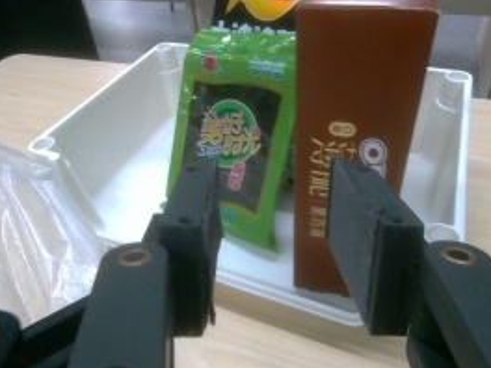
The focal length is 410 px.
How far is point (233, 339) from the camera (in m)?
0.255
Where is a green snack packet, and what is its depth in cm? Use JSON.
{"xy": [238, 155], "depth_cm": 29.8}
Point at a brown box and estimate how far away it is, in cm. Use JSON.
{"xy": [365, 99], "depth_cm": 17.4}
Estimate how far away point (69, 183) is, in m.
0.304
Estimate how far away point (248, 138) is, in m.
0.293
